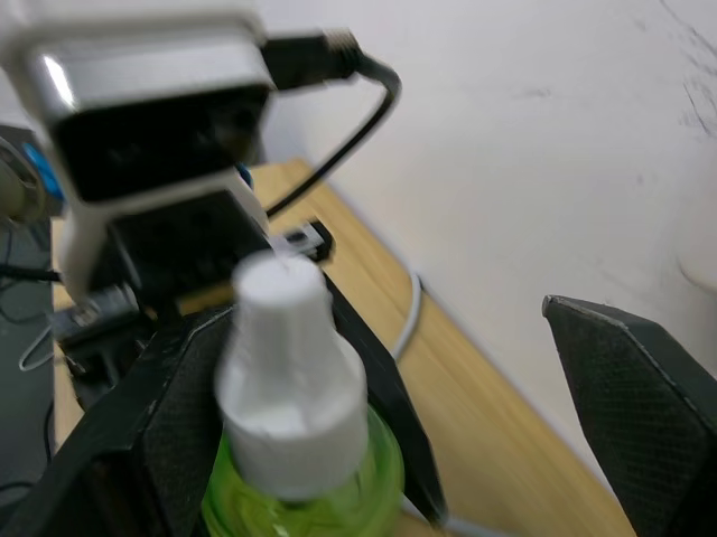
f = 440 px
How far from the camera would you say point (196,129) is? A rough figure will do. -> 10 cm.
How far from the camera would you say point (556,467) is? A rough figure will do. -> 28 cm.
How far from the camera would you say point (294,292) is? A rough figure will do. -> 7 cm.
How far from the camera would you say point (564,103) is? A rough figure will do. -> 22 cm.
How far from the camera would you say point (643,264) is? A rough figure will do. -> 21 cm.
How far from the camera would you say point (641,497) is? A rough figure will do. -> 7 cm.
